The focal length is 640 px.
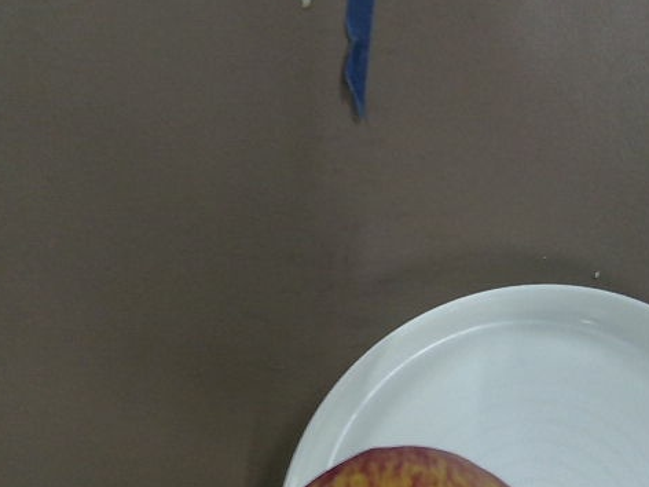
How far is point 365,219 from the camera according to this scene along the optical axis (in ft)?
0.771

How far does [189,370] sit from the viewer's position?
0.232 meters

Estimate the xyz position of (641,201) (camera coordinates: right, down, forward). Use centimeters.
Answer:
(11.8, -1.6, 23.3)

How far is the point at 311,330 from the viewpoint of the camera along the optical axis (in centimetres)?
23.2

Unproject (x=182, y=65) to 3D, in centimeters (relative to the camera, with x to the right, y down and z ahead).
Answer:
(-5.2, -6.5, 24.1)

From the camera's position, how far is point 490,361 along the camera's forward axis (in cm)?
22.3

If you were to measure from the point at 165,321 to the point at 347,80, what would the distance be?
0.361 feet

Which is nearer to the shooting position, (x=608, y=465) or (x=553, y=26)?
(x=608, y=465)

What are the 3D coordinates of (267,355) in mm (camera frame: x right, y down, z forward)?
(-21, 41, 231)

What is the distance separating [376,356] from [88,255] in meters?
0.111

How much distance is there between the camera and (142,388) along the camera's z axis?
0.760 ft

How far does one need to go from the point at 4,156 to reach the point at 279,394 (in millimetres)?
132

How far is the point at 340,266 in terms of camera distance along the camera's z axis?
9.20 inches

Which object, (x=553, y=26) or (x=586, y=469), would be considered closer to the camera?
(x=586, y=469)

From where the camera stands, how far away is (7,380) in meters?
0.234

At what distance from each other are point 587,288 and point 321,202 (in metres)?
0.098

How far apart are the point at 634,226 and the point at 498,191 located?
0.172 feet

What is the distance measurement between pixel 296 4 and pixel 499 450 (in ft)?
0.586

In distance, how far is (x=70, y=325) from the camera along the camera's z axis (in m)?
0.235

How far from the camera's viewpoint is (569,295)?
8.41 inches
